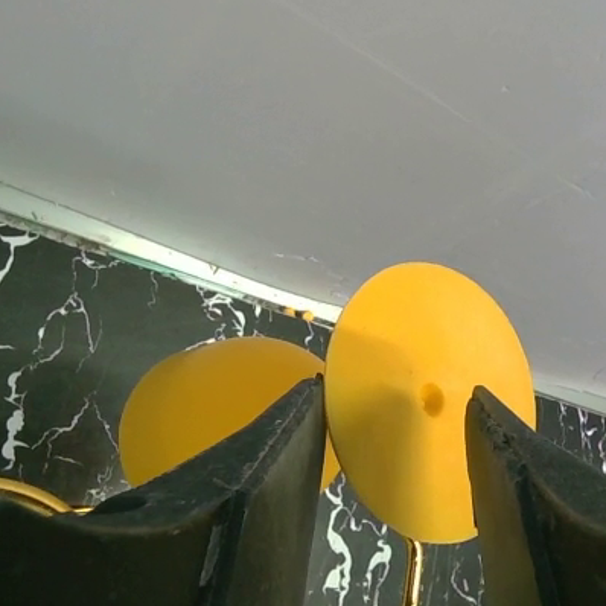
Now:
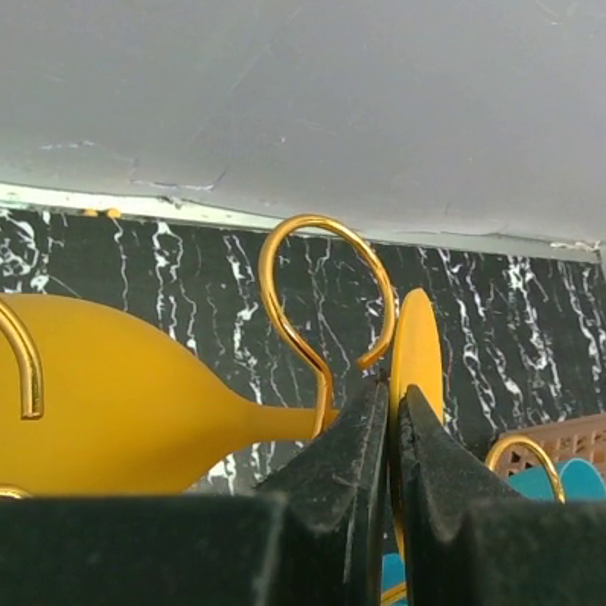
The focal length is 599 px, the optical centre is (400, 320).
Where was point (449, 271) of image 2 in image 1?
[584, 433]
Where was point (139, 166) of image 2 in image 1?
[344, 283]
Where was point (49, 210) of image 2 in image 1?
[259, 304]
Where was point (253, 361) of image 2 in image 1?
hidden
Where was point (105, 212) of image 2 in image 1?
[302, 313]
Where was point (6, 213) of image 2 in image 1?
[229, 301]
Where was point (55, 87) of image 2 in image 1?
[310, 216]
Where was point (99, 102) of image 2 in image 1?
[338, 233]
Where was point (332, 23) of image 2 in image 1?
[562, 216]
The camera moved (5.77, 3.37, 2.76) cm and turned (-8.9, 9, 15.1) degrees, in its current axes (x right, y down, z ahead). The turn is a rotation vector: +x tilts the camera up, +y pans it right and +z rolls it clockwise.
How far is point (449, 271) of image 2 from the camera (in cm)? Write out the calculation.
In image 1: (584, 433)
Lens distortion: small
Corrected for the turn = (584, 433) rotated by (8.9, -9, -15.1) degrees = (494, 300)
Parallax in x = 494 - 449 = 45 px
Pixels from centre = 494 - 400 = 94 px
Depth = (focal length * move right - pixels from centre * move ahead) / parallax = (599 * 5.77 - 94 * 2.76) / 45 = (3456.23 - 259.44) / 45 = 3196.79 / 45 = 71.0 cm
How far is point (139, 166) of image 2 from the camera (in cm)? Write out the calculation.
In image 1: (344, 283)
Lens distortion: small
Corrected for the turn = (344, 283) rotated by (8.9, -9, -15.1) degrees = (225, 216)
Parallax in x = 225 - 139 = 86 px
Pixels from centre = 225 - 400 = -175 px
Depth = (focal length * move right - pixels from centre * move ahead) / parallax = (599 * 5.77 - (-175) * 2.76) / 86 = (3456.23 - (-483)) / 86 = 3939.23 / 86 = 45.8 cm
